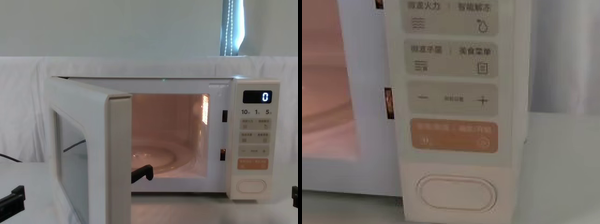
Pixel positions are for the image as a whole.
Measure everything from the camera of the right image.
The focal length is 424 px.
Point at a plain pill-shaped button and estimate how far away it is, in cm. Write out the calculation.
Position in the image: (456, 193)
Edge pixels: (416, 190), (496, 196)
Apparent size = sqrt((496 - 416)^2 + (196 - 190)^2) = 80 px
Actual size: about 5.8 cm
Distance = focal length * actual size / apparent size = 424 * 5.8 / 80 = 30.7 cm
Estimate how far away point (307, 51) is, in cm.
54.5
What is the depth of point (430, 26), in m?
0.253
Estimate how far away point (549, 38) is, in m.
0.586
